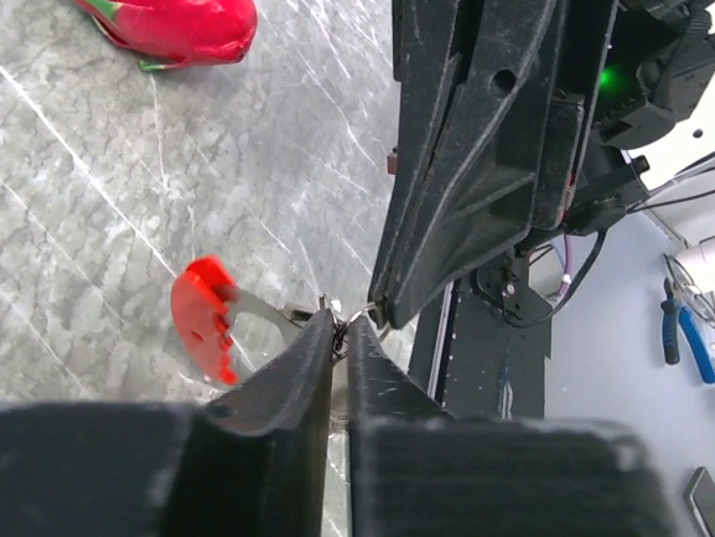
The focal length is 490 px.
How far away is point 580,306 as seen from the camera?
54.9cm

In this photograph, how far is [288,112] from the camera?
40.3cm

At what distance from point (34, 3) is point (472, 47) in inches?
12.03

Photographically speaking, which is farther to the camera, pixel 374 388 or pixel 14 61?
pixel 14 61

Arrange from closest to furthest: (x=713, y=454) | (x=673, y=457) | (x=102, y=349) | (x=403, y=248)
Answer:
(x=403, y=248), (x=102, y=349), (x=673, y=457), (x=713, y=454)

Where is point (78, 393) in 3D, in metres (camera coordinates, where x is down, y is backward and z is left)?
(0.062, -0.238, 0.137)

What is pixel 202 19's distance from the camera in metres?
0.291

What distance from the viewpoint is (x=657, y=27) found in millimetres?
233

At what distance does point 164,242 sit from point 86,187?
0.053m

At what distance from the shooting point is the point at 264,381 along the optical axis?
0.092 m

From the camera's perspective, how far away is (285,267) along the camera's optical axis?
340 millimetres

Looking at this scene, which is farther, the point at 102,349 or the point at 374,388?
the point at 102,349

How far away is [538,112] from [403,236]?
0.066m

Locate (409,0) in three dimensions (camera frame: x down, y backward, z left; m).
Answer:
(-0.085, -0.153, -0.017)

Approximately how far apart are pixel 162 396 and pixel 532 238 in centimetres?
35.9

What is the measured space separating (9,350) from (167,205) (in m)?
0.119

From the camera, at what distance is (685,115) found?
267mm

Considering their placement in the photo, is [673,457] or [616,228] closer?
[673,457]

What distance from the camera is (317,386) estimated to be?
9.2 centimetres

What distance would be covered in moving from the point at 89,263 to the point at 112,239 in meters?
0.019

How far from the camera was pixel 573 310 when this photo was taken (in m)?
0.534

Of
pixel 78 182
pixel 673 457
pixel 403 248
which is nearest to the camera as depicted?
pixel 403 248

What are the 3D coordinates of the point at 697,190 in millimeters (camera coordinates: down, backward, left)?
(-117, -714, -508)
